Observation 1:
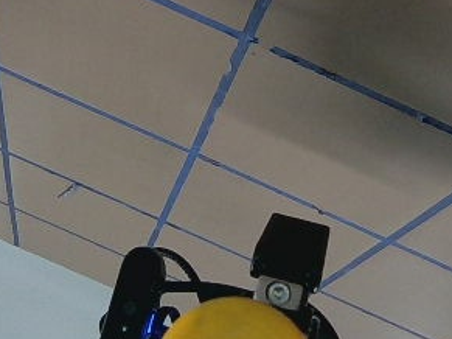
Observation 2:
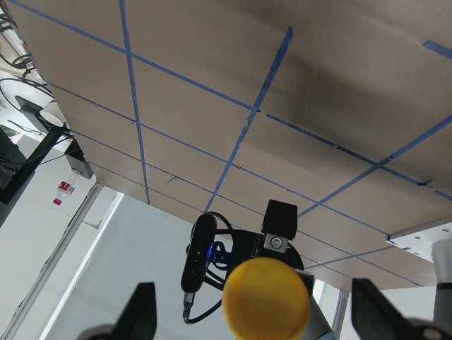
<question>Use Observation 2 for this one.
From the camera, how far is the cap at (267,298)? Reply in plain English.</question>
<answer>The scene depth at the cap at (267,298) is 6.1 inches.</answer>
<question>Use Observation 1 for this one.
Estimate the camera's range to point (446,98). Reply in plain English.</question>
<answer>The range from the camera to point (446,98) is 22.2 inches.</answer>
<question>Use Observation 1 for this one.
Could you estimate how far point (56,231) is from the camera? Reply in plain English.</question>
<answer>The range from the camera to point (56,231) is 48.8 inches.</answer>
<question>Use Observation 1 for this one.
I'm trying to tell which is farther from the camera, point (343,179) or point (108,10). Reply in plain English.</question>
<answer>Checking point (343,179) against point (108,10), the farther from the camera turns out to be point (343,179).</answer>
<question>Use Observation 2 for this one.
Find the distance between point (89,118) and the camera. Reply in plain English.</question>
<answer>The camera sees point (89,118) at a depth of 34.2 inches.</answer>
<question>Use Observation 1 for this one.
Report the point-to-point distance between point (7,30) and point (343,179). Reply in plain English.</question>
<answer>The distance from point (7,30) to point (343,179) is 14.5 inches.</answer>
